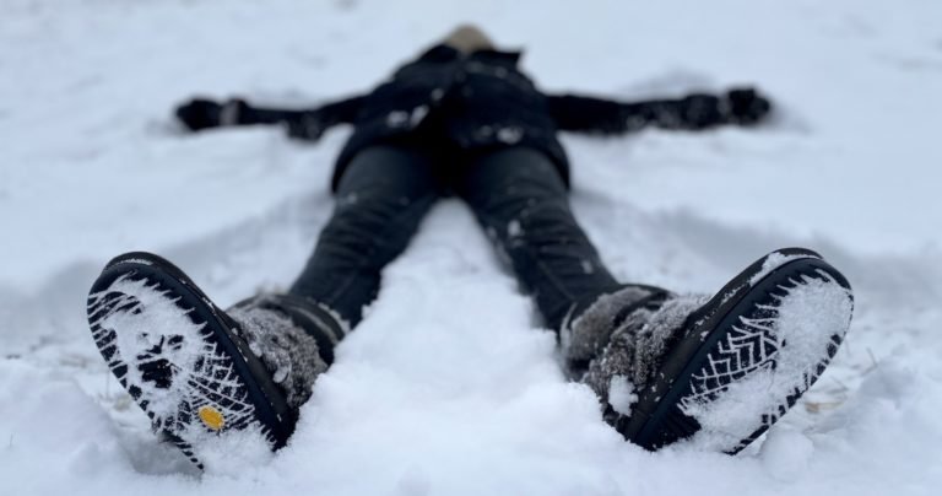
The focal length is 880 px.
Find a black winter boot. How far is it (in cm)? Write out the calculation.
Position in the image: (724, 354)
Edges: (604, 415), (849, 292)
Apparent size = √((849 - 604)² + (415 - 292)²) = 274 px
Real size ≈ 24.8 cm
Distance from the camera = focal length × real size / apparent size = 880 × 24.8 / 274 = 79.6 cm
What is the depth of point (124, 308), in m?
0.780
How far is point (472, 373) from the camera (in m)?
0.972
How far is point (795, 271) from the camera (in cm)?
76.6
